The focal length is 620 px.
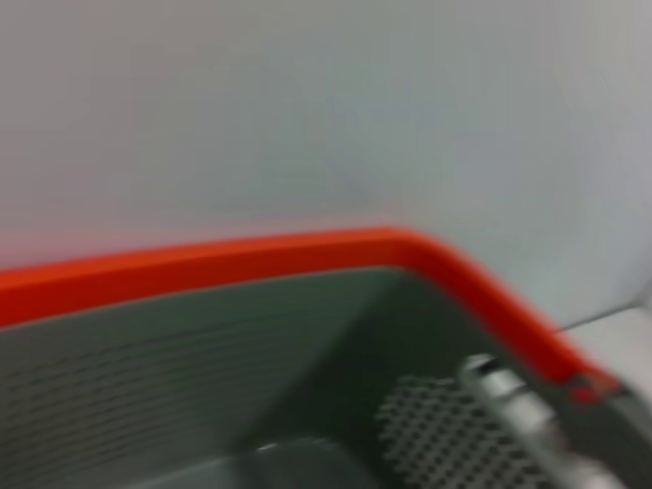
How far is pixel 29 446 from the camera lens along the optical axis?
301mm

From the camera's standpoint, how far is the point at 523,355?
33.9 centimetres

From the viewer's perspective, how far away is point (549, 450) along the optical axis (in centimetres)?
34.4

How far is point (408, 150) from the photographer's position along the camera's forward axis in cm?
32.6

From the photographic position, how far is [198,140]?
25.4 cm

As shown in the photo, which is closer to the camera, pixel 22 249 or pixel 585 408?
pixel 22 249

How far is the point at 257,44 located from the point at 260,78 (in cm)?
1.5

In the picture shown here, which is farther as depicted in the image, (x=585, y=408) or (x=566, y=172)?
(x=566, y=172)

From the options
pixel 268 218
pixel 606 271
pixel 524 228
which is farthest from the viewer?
pixel 606 271

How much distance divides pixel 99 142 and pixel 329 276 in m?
0.15

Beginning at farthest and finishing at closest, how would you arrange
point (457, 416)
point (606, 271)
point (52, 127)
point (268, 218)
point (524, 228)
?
point (606, 271) > point (524, 228) > point (457, 416) > point (268, 218) > point (52, 127)

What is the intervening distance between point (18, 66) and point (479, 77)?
0.21 meters

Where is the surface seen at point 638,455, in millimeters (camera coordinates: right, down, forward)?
(154, 100, 301)

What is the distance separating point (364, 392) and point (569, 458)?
13.4cm

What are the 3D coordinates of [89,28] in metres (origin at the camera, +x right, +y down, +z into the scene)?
(-0.075, -0.072, 0.205)

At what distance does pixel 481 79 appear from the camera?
0.32 metres

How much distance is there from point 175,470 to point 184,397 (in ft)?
0.24

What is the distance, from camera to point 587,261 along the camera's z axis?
0.58 m

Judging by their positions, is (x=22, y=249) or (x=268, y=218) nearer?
(x=22, y=249)

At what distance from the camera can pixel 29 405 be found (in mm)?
282

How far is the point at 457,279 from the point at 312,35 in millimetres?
170

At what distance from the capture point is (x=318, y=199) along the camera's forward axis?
315mm

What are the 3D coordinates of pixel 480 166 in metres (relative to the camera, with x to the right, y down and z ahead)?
(0.096, -0.049, 0.370)
